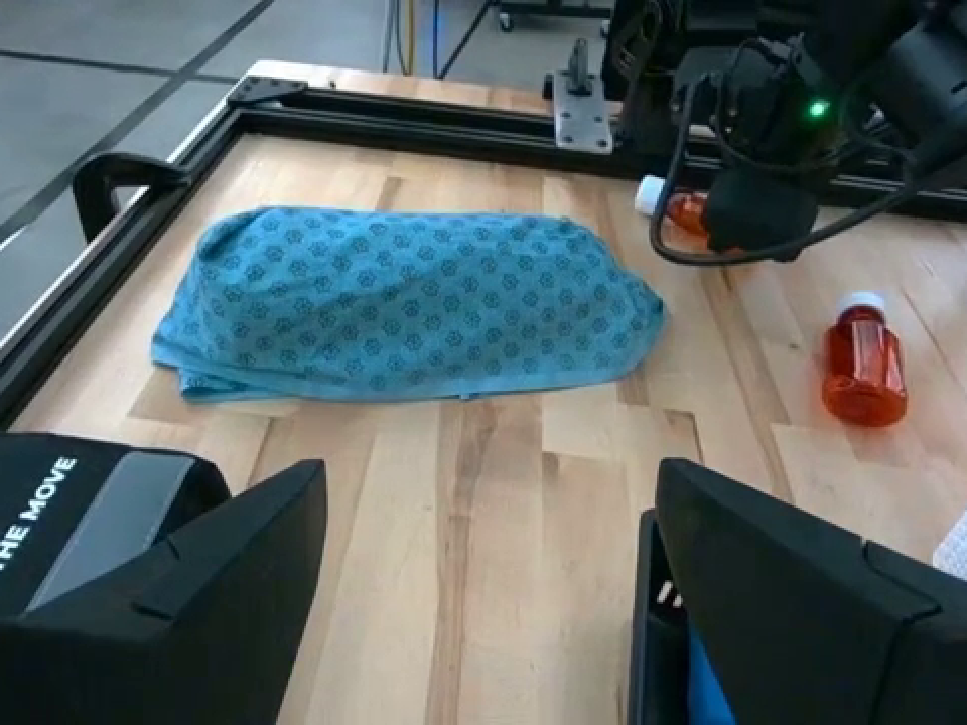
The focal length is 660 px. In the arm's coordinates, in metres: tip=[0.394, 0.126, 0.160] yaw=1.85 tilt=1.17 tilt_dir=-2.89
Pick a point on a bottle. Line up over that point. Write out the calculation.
Bottle: at (865, 393)
Going straight down, the gripper lands: below the image
Gap right in the image ≈ 0.239 m
Gap up in the image ≈ 0.191 m
Image right, in the arm's axes = (cos(yaw), sin(yaw)) = (cos(1.85), sin(1.85)) = (-0.276, 0.961)
Image up, in the arm's axes = (-sin(yaw), cos(yaw)) = (-0.961, -0.276)
Move = gap right × image right + gap up × image up = 0.239 × (-0.276, 0.961) + 0.191 × (-0.961, -0.276) = (-0.250, 0.177) m
New position = tip + move = (0.394, 0.126) + (-0.250, 0.177) = (0.144, 0.303) m
Distance to move = √((-0.250)² + 0.177²) = 0.306 m
Lined up before moving (within 0.02 m)? 0.306 ≥ 0.02, so no
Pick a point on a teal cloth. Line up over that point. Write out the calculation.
Teal cloth: at (345, 305)
Going straight down, the gripper lands: below the image
Gap right in the image ≈ -0.052 m
Gap up in the image ≈ 0.203 m
Image right, in the arm's axes = (cos(yaw), sin(yaw)) = (cos(1.85), sin(1.85)) = (-0.276, 0.961)
Image up, in the arm's axes = (-sin(yaw), cos(yaw)) = (-0.961, -0.276)
Move = gap right × image right + gap up × image up = -0.052 × (-0.276, 0.961) + 0.203 × (-0.961, -0.276) = (-0.181, -0.106) m
New position = tip + move = (0.394, 0.126) + (-0.181, -0.106) = (0.213, 0.020) m
Distance to move = √((-0.181)² + (-0.106)²) = 0.210 m
Lined up before moving (within 0.02 m)? 0.210 ≥ 0.02, so no
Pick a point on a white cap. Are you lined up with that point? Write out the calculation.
White cap: at (861, 299)
Going straight down, the gripper lands: below the image
Gap right in the image ≈ 0.276 m
Gap up in the image ≈ 0.276 m
Image right, in the arm's axes = (cos(yaw), sin(yaw)) = (cos(1.85), sin(1.85)) = (-0.276, 0.961)
Image up, in the arm's axes = (-sin(yaw), cos(yaw)) = (-0.961, -0.276)
Move = gap right × image right + gap up × image up = 0.276 × (-0.276, 0.961) + 0.276 × (-0.961, -0.276) = (-0.341, 0.189) m
New position = tip + move = (0.394, 0.126) + (-0.341, 0.189) = (0.053, 0.315) m
Distance to move = √((-0.341)² + 0.189²) = 0.390 m
Lined up (within 0.02 m)? 0.390 ≥ 0.02, so no
